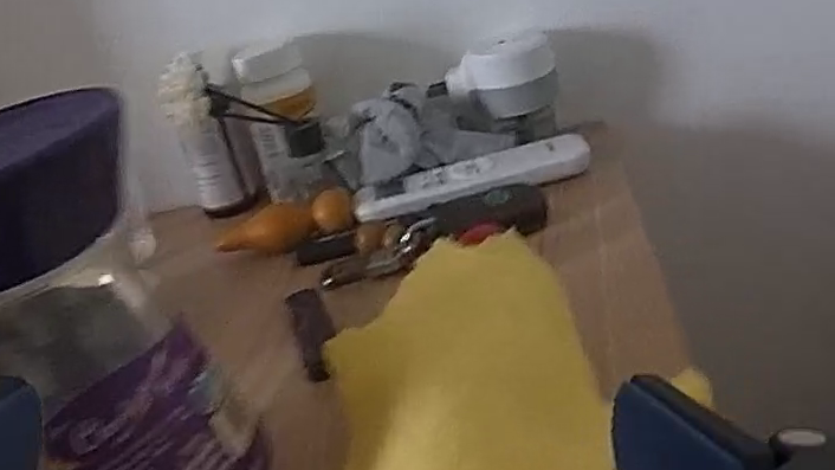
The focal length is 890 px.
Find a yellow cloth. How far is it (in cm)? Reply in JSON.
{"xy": [480, 458], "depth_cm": 25.9}
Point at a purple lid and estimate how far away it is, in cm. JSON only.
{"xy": [1, 197], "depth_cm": 23.4}
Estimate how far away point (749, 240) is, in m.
0.613
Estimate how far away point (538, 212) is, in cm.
47.1
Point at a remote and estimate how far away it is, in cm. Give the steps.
Location: (554, 160)
Opposite edges: (354, 210), (589, 149)
Apparent size = sqrt((589 - 354)**2 + (210 - 149)**2) = 243 px
Actual size ~ 14.6 cm
Depth = focal length * actual size / apparent size = 890 * 14.6 / 243 = 53.5 cm
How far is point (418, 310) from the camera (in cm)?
32.9
